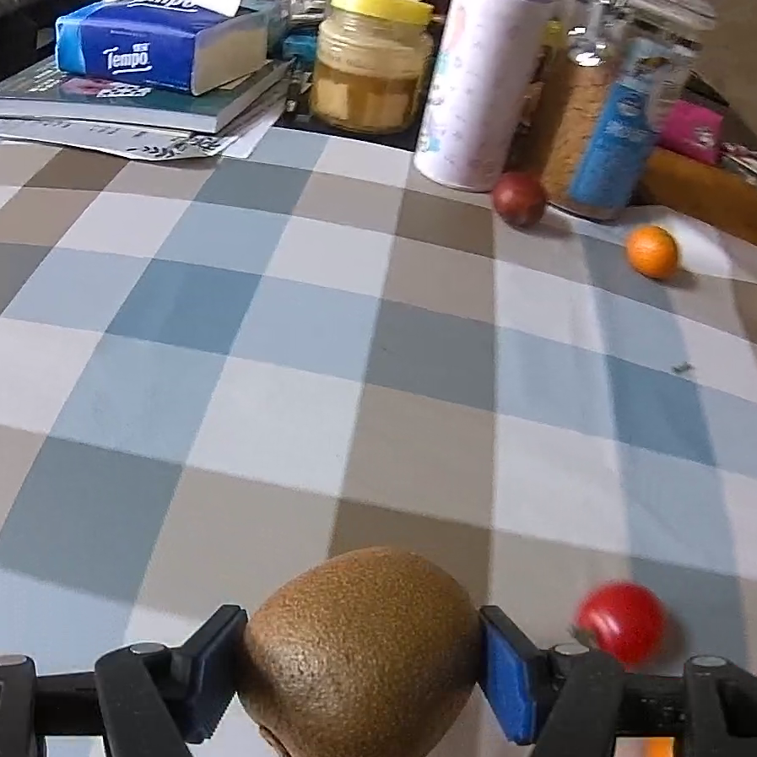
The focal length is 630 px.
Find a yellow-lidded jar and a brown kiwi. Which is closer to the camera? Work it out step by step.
Yellow-lidded jar: at (370, 73), depth ≈ 39.3 cm
Brown kiwi: at (360, 663), depth ≈ 12.1 cm
Comparison: 12.1 < 39.3
Closer to the camera: brown kiwi
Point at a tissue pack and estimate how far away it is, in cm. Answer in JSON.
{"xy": [158, 51], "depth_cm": 38.2}
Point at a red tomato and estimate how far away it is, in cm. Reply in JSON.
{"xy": [619, 624], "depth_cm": 20.5}
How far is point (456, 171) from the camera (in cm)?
39.6
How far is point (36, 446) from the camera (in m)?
0.238
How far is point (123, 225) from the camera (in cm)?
33.0
